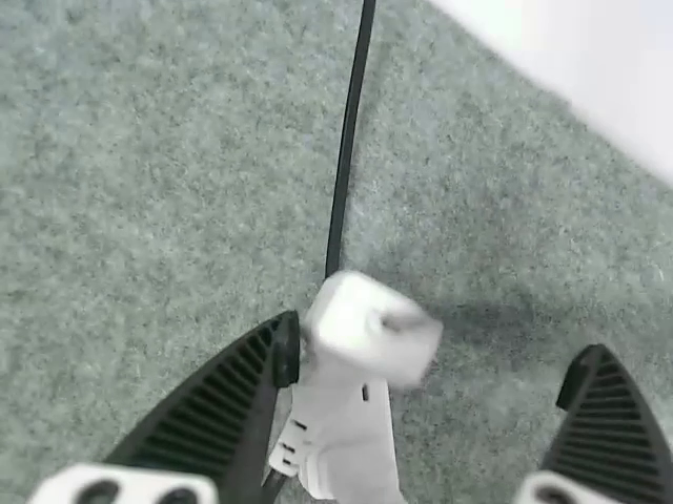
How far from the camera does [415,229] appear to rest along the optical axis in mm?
195

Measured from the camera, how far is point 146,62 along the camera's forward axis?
19.2 cm

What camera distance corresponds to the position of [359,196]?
0.632 ft

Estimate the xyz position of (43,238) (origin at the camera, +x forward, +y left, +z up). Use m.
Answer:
(0.166, 0.100, 0.004)

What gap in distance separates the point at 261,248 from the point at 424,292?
0.067 m

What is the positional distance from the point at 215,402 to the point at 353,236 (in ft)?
0.343

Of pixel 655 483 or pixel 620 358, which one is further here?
pixel 620 358

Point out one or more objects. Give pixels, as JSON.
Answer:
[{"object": "blurred white block", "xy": [368, 320]}]

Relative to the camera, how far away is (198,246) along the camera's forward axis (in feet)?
0.581

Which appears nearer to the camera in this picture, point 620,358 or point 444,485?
point 444,485

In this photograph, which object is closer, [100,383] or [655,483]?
[655,483]

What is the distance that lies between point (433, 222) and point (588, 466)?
125mm

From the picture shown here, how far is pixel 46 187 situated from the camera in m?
0.171

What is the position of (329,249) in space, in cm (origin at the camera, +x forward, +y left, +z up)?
(18.5, 0.1, 0.0)

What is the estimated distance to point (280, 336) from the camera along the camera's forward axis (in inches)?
4.64

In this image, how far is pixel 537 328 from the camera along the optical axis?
20.1cm

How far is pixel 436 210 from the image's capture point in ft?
0.656

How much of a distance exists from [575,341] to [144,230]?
0.593 ft
